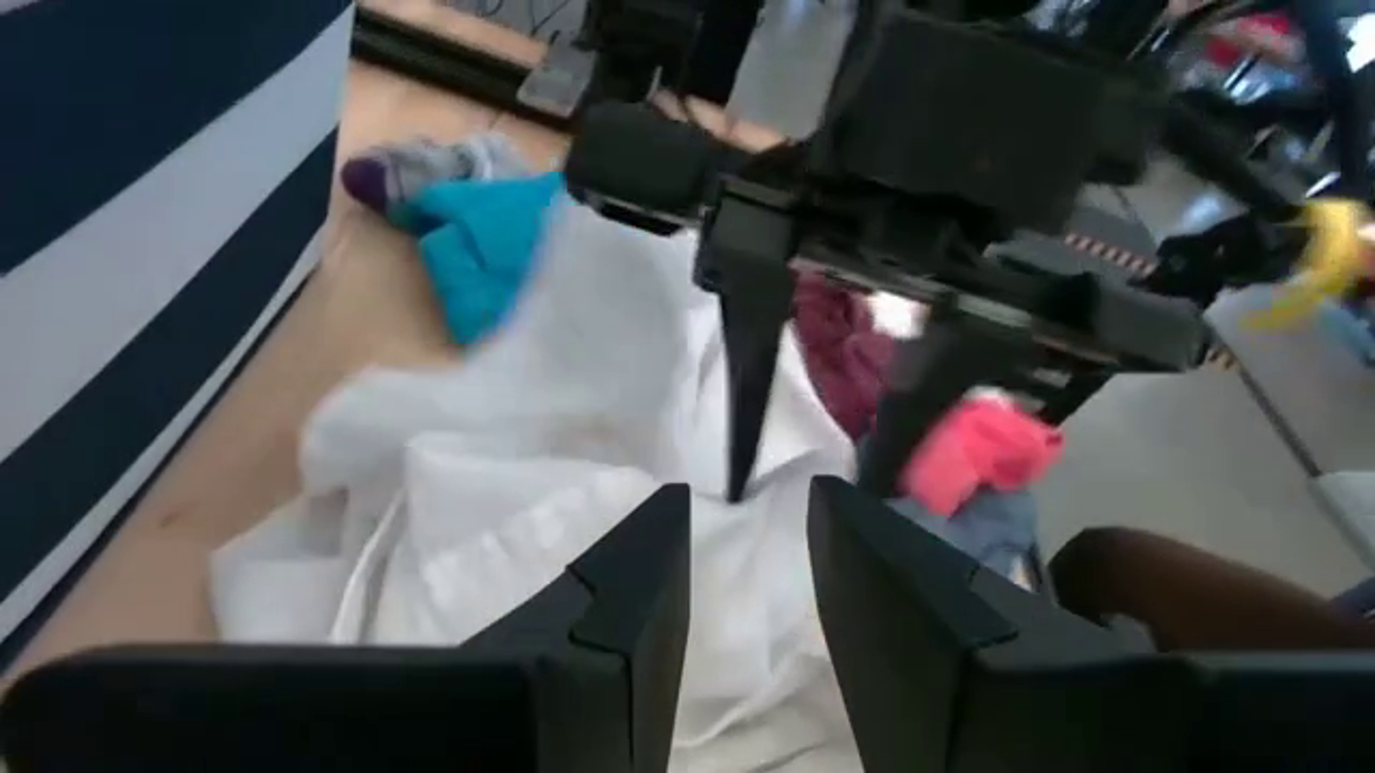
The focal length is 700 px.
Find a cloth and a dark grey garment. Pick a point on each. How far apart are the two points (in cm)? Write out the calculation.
Cloth: at (991, 447), depth ≈ 42.3 cm
Dark grey garment: at (991, 527), depth ≈ 42.2 cm
Offset across the image ≈ 4.8 cm
Depth offset = 42.3 − 42.2 = 0.1 cm
Total distance = √(offset across the image² + depth offset²) = √(4.8² + 0.1²) = 4.8 cm
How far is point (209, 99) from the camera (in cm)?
24.6
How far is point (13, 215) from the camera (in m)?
0.18
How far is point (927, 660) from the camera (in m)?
0.07
